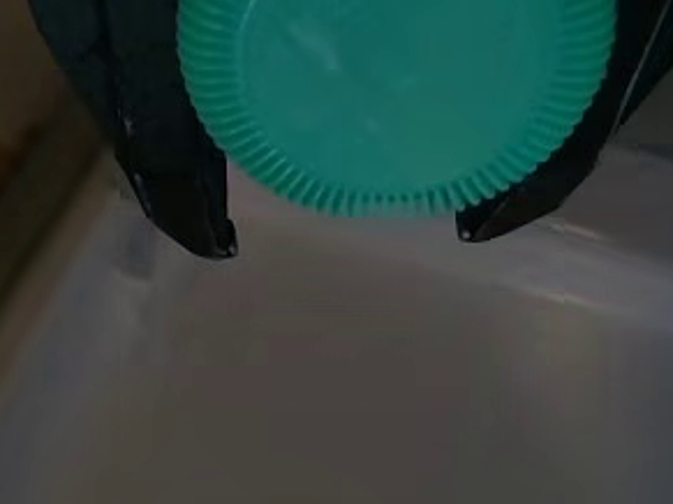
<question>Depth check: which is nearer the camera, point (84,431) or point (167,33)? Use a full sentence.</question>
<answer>Between point (84,431) and point (167,33), the one that comes first in depth is point (167,33).</answer>
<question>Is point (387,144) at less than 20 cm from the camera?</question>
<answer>Yes.</answer>
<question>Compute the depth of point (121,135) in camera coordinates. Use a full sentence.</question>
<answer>The range from the camera to point (121,135) is 8.1 cm.</answer>
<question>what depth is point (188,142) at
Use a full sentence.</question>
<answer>The depth of point (188,142) is 8.2 cm.</answer>
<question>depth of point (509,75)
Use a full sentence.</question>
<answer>The distance between the lens and point (509,75) is 7.1 cm.</answer>
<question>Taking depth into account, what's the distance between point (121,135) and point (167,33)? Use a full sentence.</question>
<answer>A straight line from point (121,135) to point (167,33) would be 1.1 cm long.</answer>
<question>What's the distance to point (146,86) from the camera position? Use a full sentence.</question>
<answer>The scene depth at point (146,86) is 7.8 cm.</answer>
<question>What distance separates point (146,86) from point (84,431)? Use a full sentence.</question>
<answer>A string stretched from point (146,86) to point (84,431) would measure 21.8 cm.</answer>
